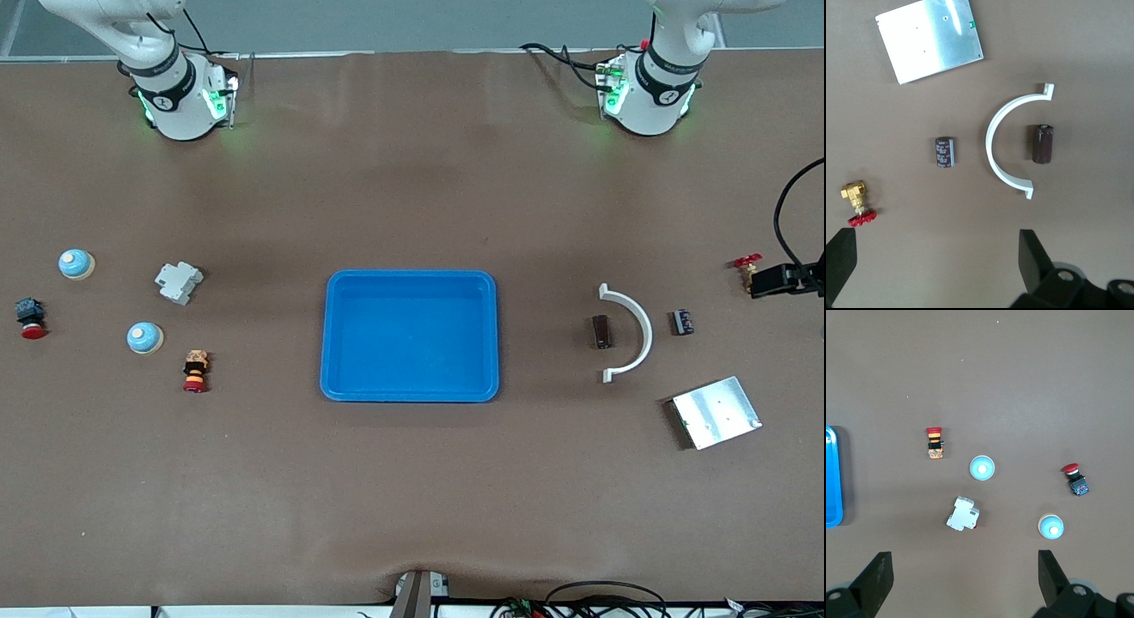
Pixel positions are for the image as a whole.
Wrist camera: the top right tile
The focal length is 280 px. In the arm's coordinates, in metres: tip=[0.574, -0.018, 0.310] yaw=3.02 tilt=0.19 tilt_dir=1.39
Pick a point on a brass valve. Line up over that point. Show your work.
Brass valve: at (854, 197)
Going straight down, the gripper lands at: (950, 124)
Offset right in the image: about -0.172 m
Offset up in the image: about -0.125 m
Image right, in the arm's axes = (cos(yaw), sin(yaw)) = (cos(3.02), sin(3.02)) = (-0.993, 0.121)
Image up, in the arm's axes = (-sin(yaw), cos(yaw)) = (-0.121, -0.993)
Move = offset right * image right + offset up * image up = -0.172 * (-0.993, 0.121) + (-0.125) * (-0.121, -0.993) = (0.186, 0.103) m
Goal = tip + move = (0.574, -0.018) + (0.186, 0.103) = (0.760, 0.085) m
Length of the move = sqrt(0.186^2 + 0.103^2) = 0.213 m
Lined up to begin with (within 0.02 m)? 0.213 >= 0.02, so no
